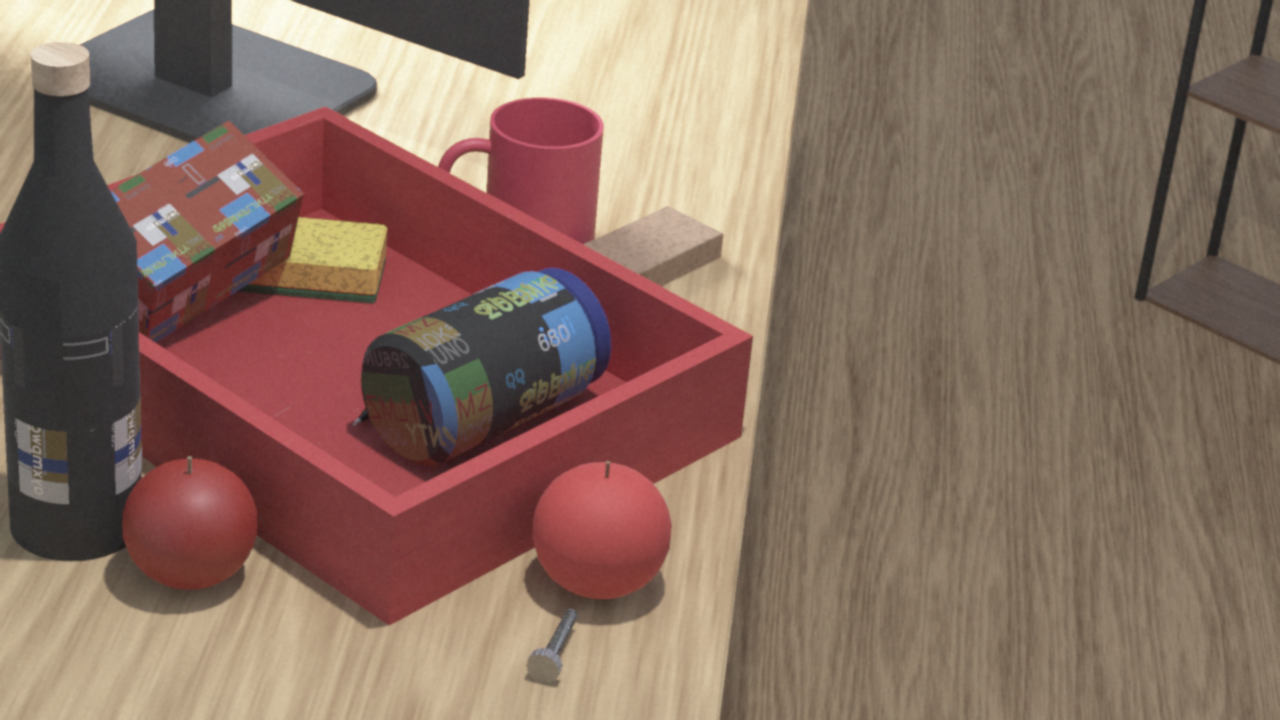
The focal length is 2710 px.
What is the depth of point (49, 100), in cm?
142.2
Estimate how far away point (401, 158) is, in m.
1.84
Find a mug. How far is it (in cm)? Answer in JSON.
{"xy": [543, 161], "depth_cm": 183.8}
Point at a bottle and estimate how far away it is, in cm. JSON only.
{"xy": [68, 332], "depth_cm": 146.9}
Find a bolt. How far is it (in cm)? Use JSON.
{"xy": [548, 657], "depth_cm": 147.8}
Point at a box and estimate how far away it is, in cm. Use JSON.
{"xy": [206, 226], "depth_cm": 171.3}
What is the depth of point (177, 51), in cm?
203.8
